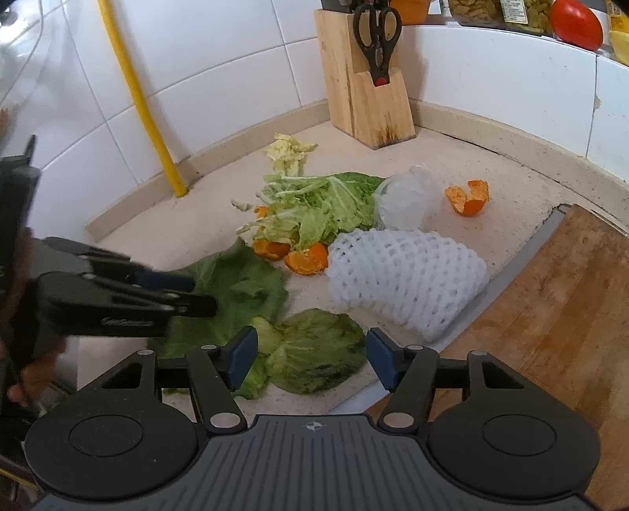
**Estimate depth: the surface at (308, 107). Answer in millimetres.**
476

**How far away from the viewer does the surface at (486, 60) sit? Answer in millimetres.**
249

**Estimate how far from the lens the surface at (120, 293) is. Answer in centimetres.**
14.8

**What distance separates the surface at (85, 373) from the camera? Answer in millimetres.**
209

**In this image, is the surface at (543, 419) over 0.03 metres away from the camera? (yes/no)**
Yes.

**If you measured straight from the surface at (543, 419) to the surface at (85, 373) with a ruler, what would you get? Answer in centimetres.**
33.2

